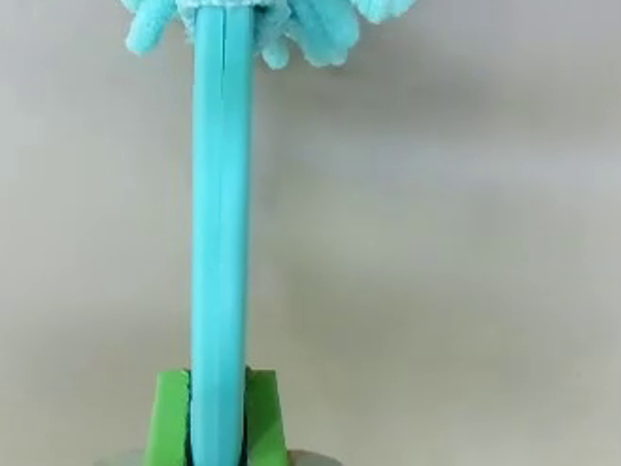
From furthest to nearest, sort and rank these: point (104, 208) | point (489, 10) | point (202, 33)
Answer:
point (104, 208), point (489, 10), point (202, 33)

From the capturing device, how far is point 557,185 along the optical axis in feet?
0.685

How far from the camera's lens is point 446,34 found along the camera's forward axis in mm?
206

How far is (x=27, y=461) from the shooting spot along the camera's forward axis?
0.243 m

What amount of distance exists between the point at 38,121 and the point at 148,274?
0.066 meters

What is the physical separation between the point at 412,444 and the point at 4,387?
0.152 meters

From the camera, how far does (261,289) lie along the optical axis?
0.223 m

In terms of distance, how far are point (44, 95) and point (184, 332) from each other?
9.6cm

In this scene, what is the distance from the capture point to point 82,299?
9.07 inches

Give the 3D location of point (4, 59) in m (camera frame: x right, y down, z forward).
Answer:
(-0.107, -0.062, 0.221)

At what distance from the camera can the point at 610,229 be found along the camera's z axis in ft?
0.686

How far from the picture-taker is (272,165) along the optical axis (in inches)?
8.54

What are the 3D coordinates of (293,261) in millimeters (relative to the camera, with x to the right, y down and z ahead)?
(-5, 9, 221)

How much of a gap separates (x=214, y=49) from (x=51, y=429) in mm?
183

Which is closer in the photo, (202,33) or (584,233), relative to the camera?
(202,33)

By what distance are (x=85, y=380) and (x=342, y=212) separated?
110 millimetres

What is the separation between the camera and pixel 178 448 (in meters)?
0.119

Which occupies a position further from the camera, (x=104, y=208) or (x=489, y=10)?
(x=104, y=208)

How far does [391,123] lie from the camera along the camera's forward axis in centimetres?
21.2

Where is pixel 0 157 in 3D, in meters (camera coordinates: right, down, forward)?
(-0.110, -0.027, 0.226)

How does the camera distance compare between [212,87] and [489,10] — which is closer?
[212,87]

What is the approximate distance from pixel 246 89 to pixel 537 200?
0.126 metres

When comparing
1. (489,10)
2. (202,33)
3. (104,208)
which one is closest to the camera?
(202,33)
